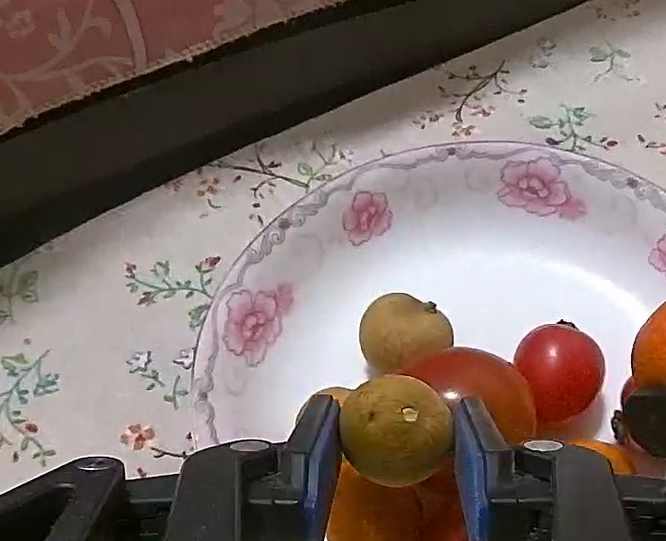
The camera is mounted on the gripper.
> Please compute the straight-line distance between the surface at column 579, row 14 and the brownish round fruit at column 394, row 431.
Taking depth into account, the surface at column 579, row 14 and the brownish round fruit at column 394, row 431 are 287 mm apart.
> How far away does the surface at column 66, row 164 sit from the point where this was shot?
Along the camera's viewing axis, the surface at column 66, row 164 is 277 mm out.
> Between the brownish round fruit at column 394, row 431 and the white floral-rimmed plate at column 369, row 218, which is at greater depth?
Seen from the camera, of the brownish round fruit at column 394, row 431 and the white floral-rimmed plate at column 369, row 218 the further one is the white floral-rimmed plate.
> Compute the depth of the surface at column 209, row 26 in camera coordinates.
The camera is separated from the surface at column 209, row 26 by 268 mm.
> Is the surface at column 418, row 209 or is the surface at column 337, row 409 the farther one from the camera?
Depth comparison of the surface at column 418, row 209 and the surface at column 337, row 409: the farther is the surface at column 418, row 209.
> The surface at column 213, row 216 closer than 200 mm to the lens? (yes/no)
no
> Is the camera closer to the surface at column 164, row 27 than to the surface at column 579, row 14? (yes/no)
yes
